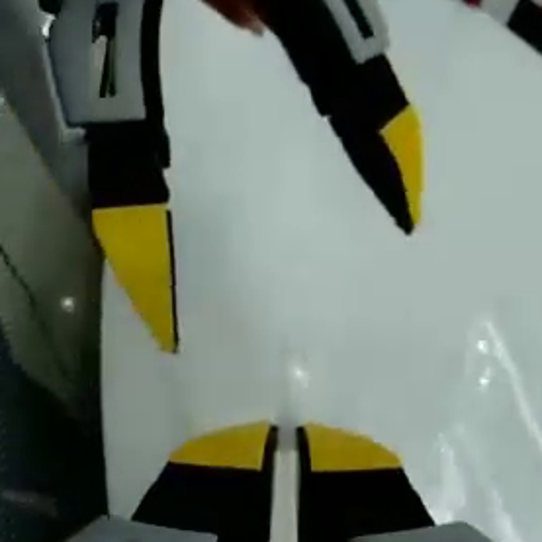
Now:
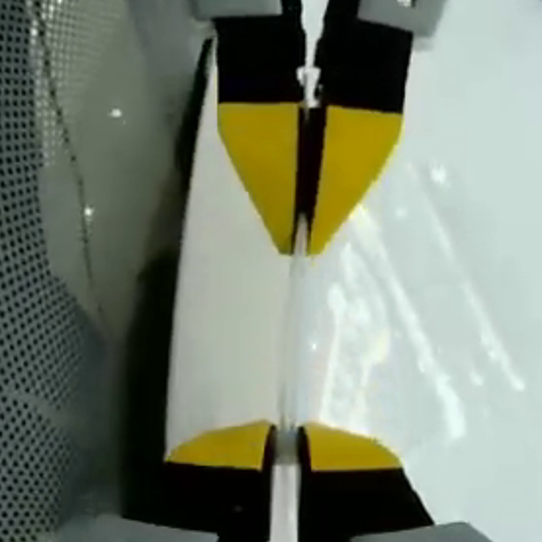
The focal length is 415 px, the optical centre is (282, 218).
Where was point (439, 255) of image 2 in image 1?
[373, 303]
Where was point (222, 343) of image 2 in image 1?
[155, 433]
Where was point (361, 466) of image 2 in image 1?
on the gripper
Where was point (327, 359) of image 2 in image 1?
hidden
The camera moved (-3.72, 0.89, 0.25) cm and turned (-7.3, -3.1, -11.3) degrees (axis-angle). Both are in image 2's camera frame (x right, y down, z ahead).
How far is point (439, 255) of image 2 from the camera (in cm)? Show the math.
Same point in image 1: (373, 303)
Lens distortion: too large to triangulate
Depth by eye ≈ 24.5 cm
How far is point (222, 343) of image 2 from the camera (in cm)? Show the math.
Same point in image 1: (155, 433)
Lens distortion: too large to triangulate
Depth by eye ≈ 17.3 cm
